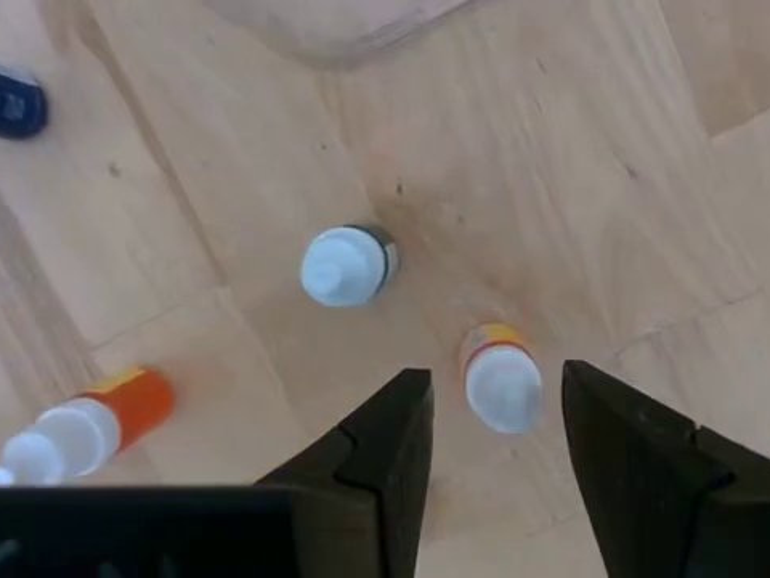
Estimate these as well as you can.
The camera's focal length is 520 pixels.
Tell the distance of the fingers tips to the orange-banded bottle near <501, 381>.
1 mm.
